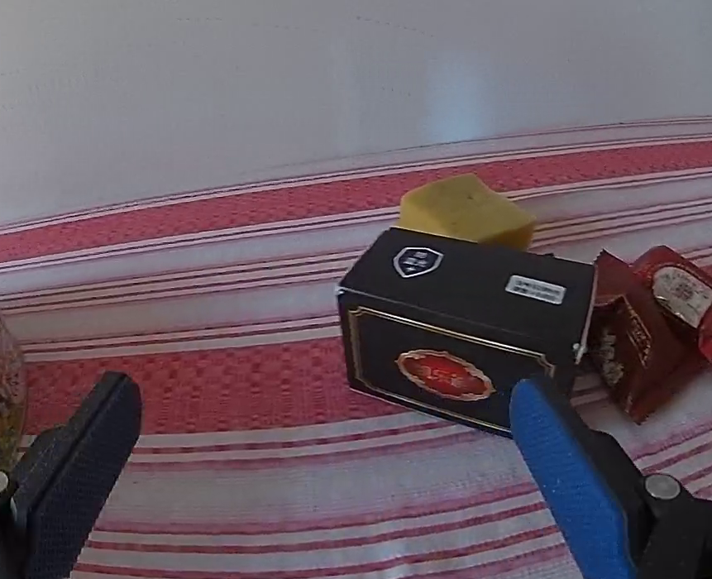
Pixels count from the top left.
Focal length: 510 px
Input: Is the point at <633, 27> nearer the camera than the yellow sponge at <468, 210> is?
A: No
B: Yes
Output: A: No
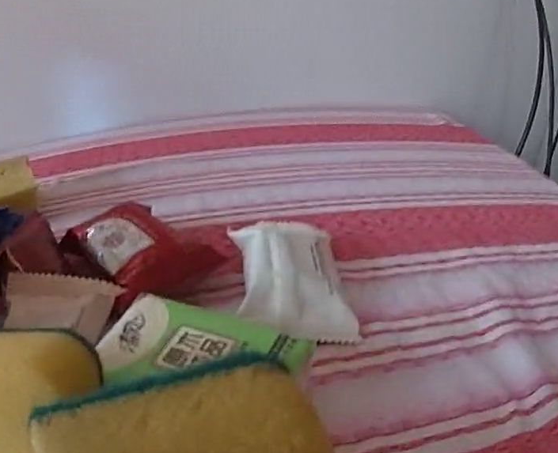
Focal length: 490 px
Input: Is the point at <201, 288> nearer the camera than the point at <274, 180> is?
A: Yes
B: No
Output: A: Yes
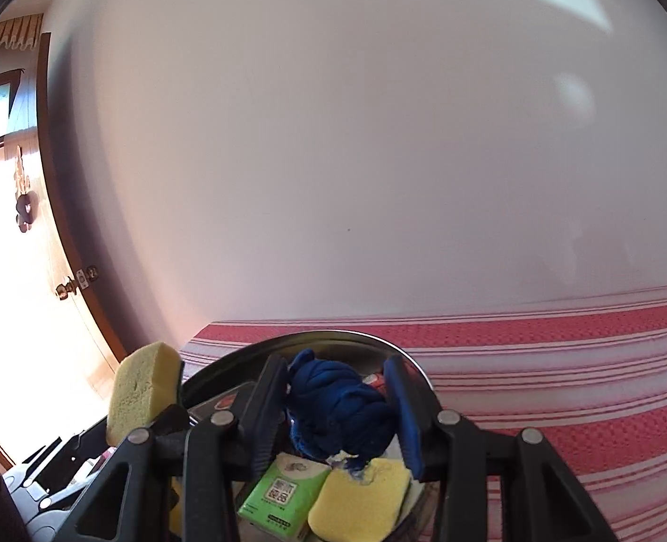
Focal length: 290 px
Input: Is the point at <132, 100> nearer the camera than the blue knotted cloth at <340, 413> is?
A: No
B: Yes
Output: A: No
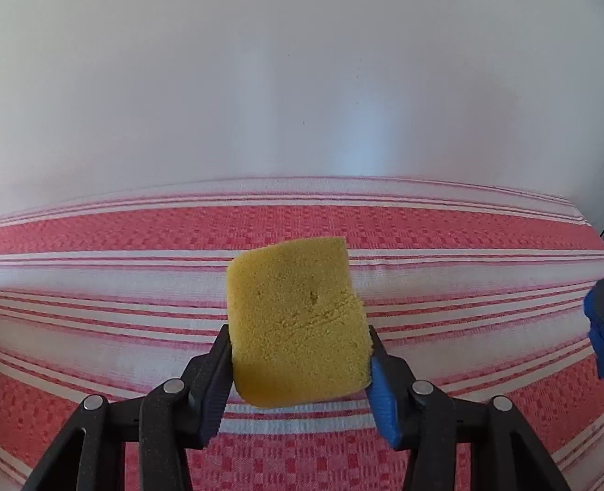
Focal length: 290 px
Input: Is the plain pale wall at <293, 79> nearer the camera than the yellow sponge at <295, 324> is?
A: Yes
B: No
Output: B: No
